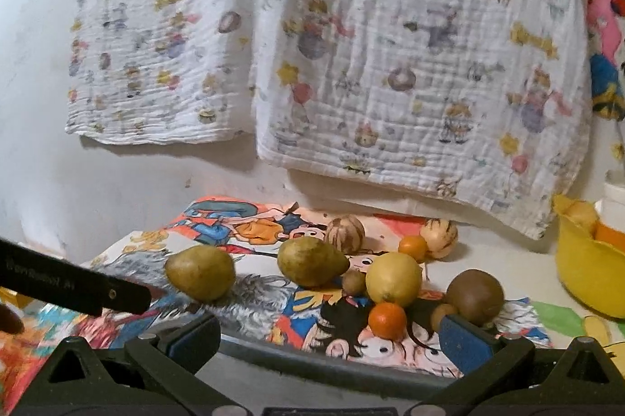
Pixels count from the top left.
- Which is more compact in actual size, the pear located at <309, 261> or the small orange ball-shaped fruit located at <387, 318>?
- the small orange ball-shaped fruit
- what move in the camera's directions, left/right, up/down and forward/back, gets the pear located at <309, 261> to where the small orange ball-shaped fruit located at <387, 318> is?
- right by 0.070 m, down by 0.046 m and back by 0.050 m
